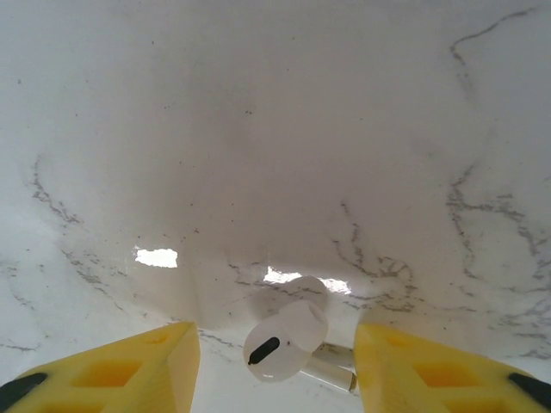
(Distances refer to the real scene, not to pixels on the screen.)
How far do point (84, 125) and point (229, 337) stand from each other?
0.223 ft

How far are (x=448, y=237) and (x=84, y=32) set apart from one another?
90 millimetres

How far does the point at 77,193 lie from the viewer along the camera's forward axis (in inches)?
3.39

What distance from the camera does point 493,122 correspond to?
0.216ft

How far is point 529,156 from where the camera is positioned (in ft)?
0.222

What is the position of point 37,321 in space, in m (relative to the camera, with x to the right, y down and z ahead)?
(-0.076, 0.036, 0.108)

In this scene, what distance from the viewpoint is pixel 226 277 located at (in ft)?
0.296

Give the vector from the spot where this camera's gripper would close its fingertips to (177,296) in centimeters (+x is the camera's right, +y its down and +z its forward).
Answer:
(-2.8, -1.1, 0.2)

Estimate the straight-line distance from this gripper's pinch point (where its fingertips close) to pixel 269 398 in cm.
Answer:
2.8

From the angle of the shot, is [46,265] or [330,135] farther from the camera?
[46,265]

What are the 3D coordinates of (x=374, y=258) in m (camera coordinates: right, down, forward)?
(0.024, 0.012, 0.082)

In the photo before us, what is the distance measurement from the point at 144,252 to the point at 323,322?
0.051m

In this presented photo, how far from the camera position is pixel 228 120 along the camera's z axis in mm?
73

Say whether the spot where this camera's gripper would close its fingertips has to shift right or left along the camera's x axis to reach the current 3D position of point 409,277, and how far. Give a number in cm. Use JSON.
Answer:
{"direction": "right", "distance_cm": 3.2}

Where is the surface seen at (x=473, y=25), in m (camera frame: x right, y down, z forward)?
(0.035, -0.033, 0.060)

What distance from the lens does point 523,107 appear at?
6.4 centimetres

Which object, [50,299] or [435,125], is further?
[50,299]

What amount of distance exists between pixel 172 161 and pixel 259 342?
49mm

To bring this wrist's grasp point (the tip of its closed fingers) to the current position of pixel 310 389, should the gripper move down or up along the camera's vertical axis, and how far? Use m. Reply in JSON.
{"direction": "down", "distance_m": 0.019}

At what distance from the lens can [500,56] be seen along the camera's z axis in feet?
0.201

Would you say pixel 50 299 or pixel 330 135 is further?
pixel 50 299

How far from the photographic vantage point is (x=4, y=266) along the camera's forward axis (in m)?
0.100

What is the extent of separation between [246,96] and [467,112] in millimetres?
44

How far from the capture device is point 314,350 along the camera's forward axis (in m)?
0.096

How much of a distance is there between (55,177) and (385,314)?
9.1cm
